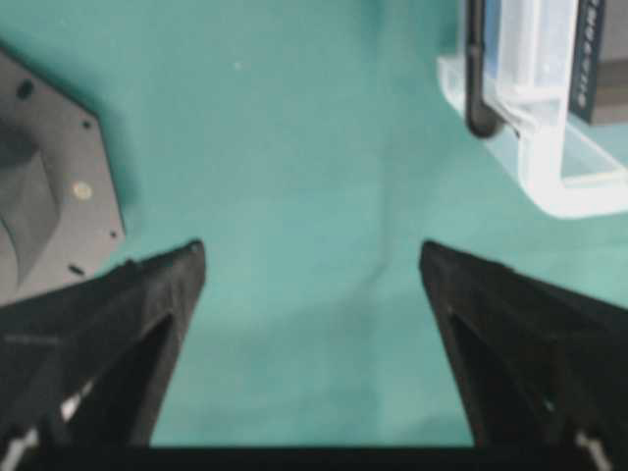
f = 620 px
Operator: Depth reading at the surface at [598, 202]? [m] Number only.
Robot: 0.289
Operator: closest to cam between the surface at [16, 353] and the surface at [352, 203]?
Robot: surface at [16, 353]
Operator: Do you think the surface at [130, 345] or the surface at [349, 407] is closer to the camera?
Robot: surface at [130, 345]
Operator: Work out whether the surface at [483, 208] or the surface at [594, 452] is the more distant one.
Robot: surface at [483, 208]
